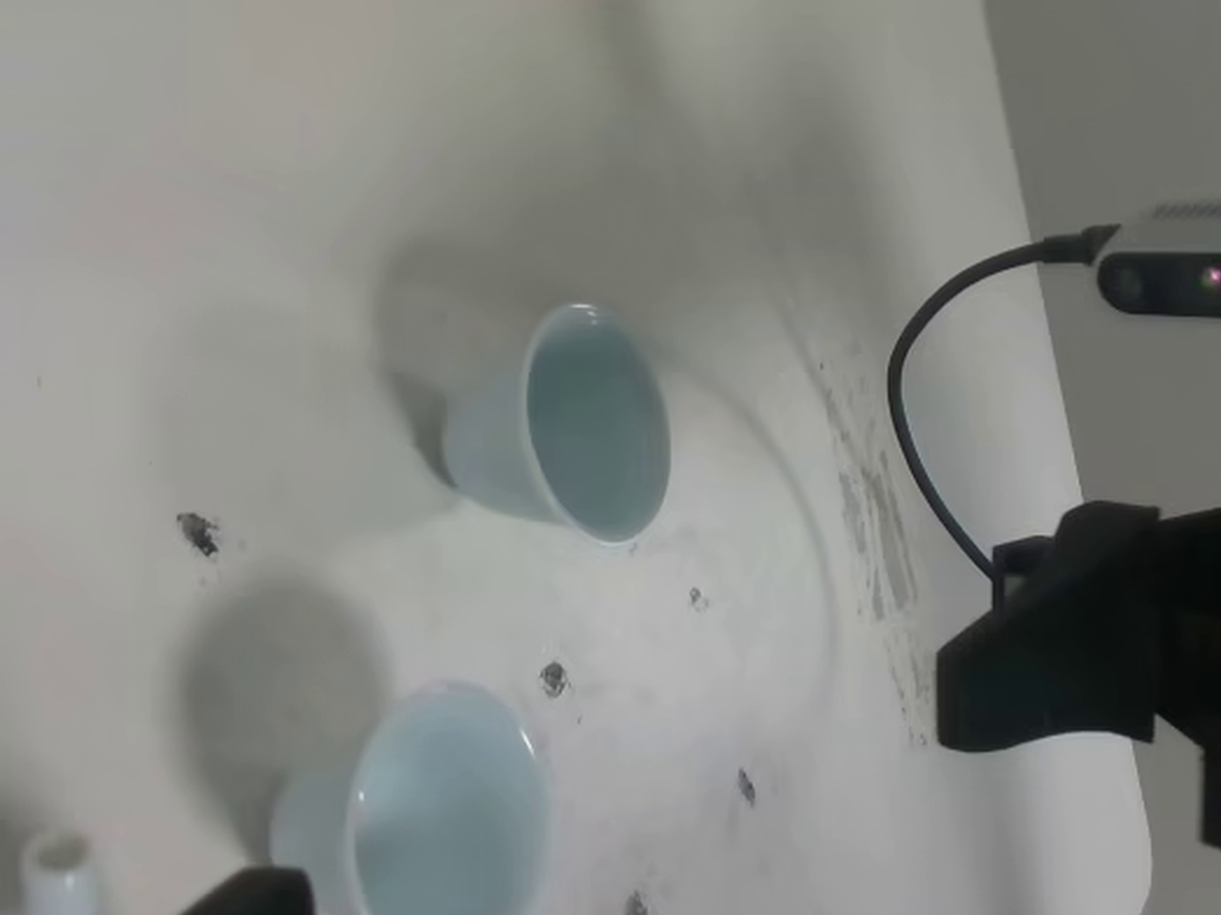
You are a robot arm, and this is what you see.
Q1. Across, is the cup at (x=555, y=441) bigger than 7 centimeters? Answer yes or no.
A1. no

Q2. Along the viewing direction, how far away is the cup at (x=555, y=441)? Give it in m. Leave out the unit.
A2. 0.364

